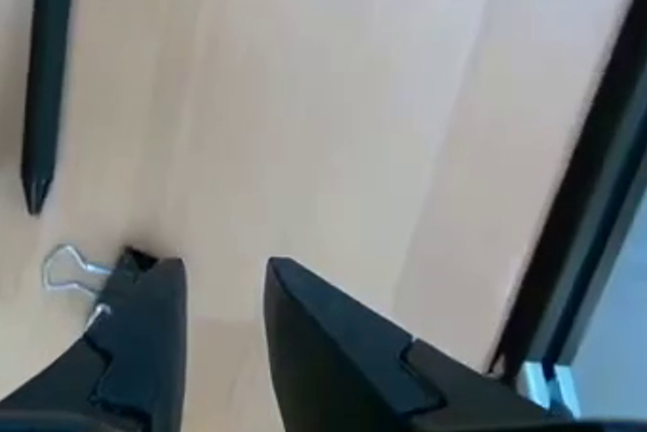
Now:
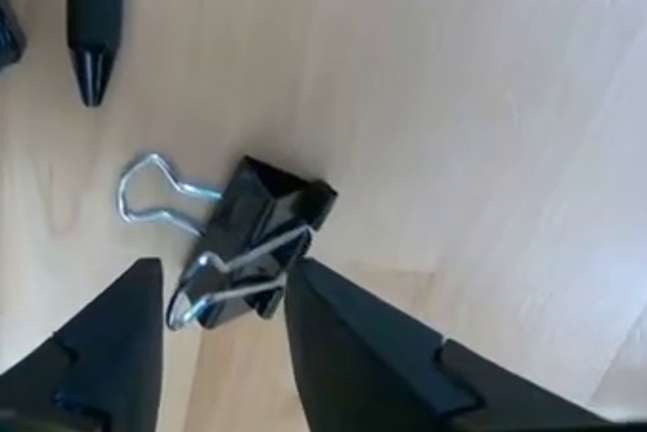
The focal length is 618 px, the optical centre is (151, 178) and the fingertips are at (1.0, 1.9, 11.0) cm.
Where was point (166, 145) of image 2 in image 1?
[76, 240]
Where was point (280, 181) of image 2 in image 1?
[144, 262]
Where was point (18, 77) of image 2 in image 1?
out of view
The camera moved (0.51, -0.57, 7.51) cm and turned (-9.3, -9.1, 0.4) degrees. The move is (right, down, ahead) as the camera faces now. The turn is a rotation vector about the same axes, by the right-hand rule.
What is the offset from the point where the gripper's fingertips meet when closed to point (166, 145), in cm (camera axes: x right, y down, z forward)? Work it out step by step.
In image 1: (76, 240)
Lens distortion: small
Without the rotation = (76, 240) rotated by (9.3, 9.1, -0.4) degrees = (175, 139)
Parallax in x = 175 - 166 = 9 px, too small to triangulate
Depth ~ 12.2 cm
Right of the camera = (x - centre x) * depth / focal length = (166 - 151) * 12.2 / 618 = 0.3 cm
Down from the camera = (y - centre y) * depth / focal length = (145 - 178) * 12.2 / 618 = -0.7 cm
Offset = (right, down, depth) - fingertips = (0.3, -0.7, 12.2) - (1.0, 1.9, 11.0) = (-0.7, -2.6, 1.2) cm
Is that point where the fingertips would close? no
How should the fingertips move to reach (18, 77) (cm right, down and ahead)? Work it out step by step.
In image 1: out of view, so can't triangulate
Depth ~ 11.6 cm
Right of the camera = (x - centre x) * depth / focal length = (18 - 151) * 11.6 / 618 = -2.5 cm
Down from the camera = (y - centre y) * depth / focal length = (77 - 178) * 11.6 / 618 = -1.9 cm
Offset = (right, down, depth) - fingertips = (-2.5, -1.9, 11.6) - (1.0, 1.9, 11.0) = (-3.5, -3.8, 0.6) cm
Is that point where the fingertips would close? no
